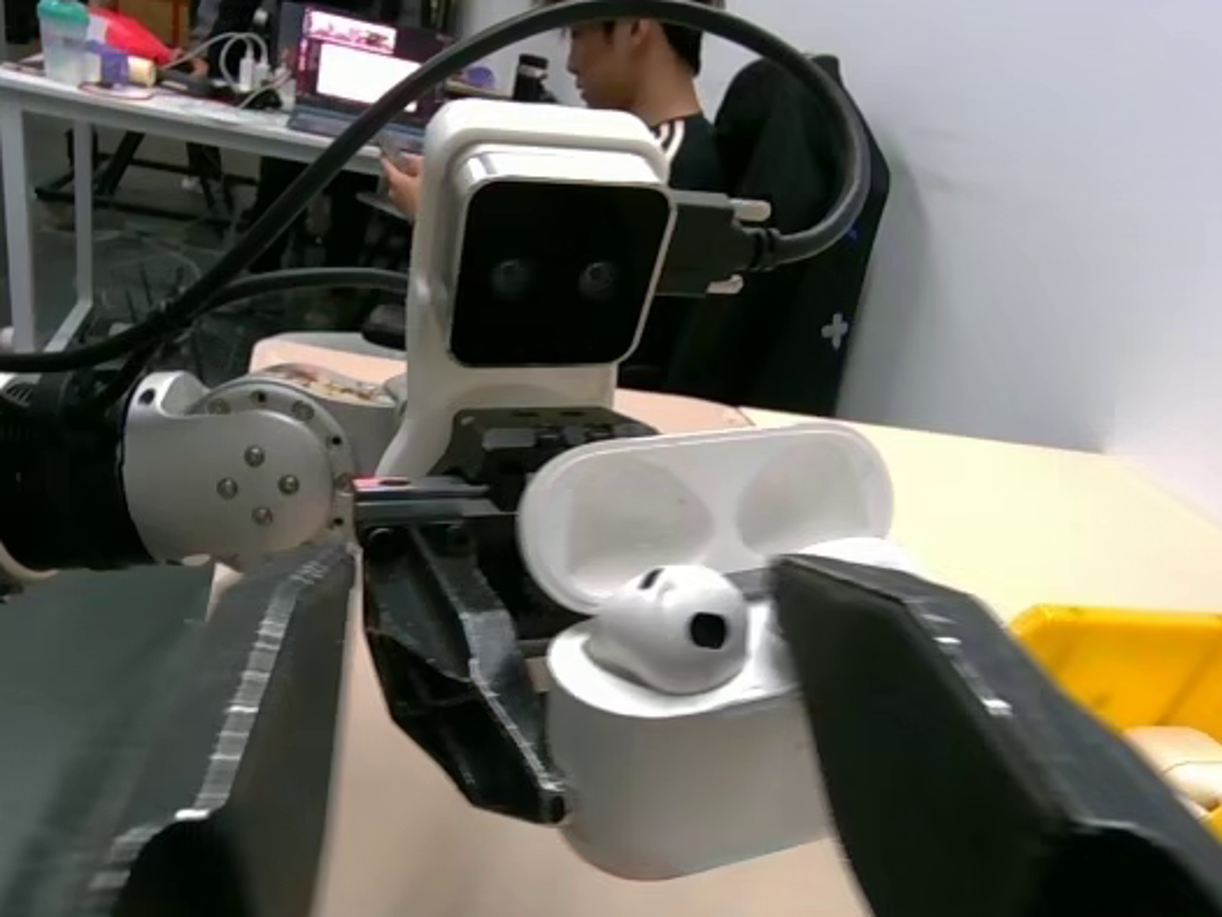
[request] The earbud seen at (x=671, y=631) width?
[reply] approx. 1.6 cm
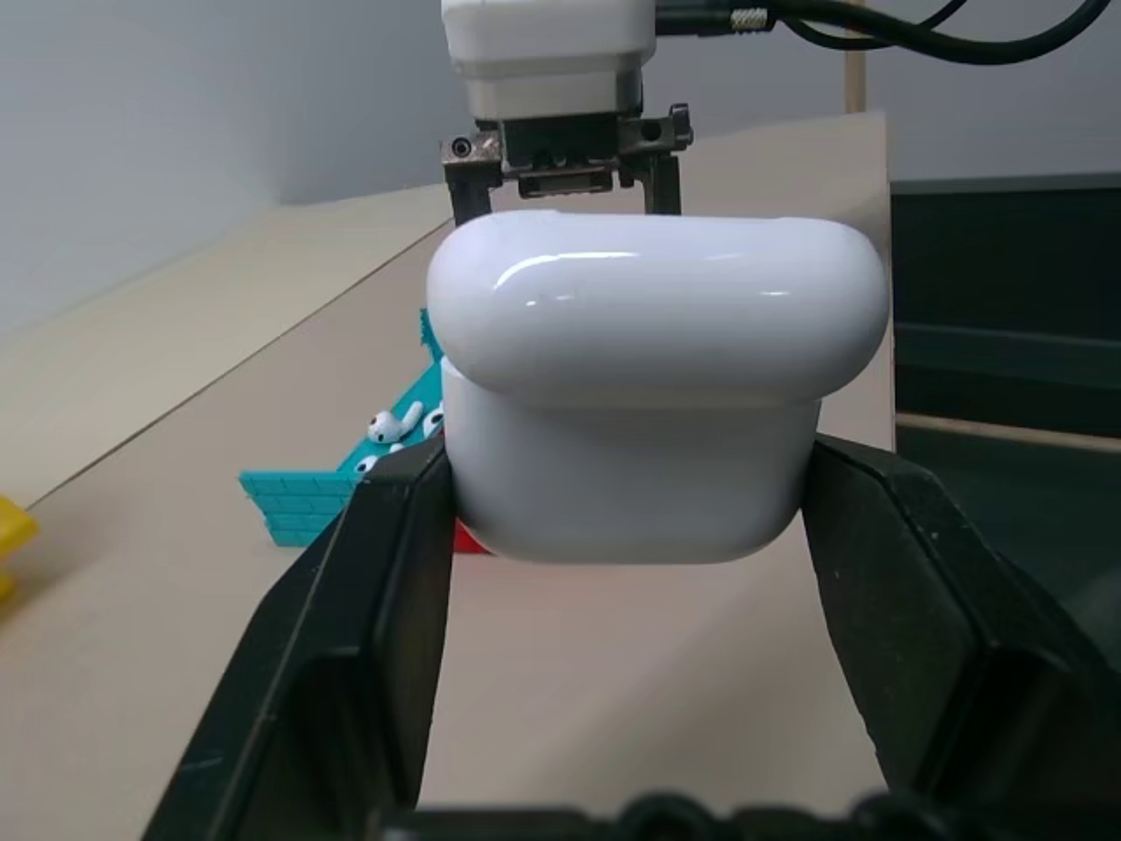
[request] The small glossy white rounded case seen at (x=643, y=363) width?
[reply] approx. 4.5 cm
